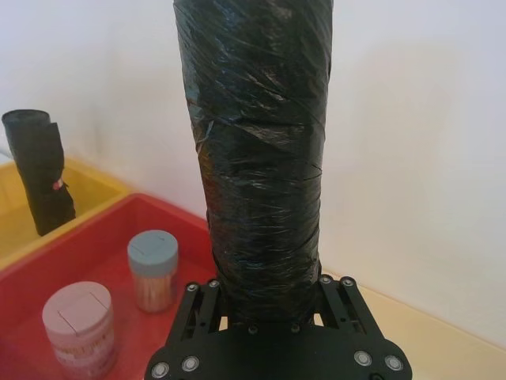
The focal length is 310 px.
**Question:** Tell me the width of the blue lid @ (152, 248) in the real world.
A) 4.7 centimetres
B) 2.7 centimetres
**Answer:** A)

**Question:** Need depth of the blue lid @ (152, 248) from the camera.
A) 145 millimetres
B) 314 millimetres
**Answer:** B)

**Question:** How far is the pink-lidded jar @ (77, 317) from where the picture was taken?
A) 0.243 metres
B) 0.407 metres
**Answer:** A)

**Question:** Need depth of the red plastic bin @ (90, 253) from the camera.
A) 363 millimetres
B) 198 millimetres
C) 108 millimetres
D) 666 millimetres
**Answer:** A)

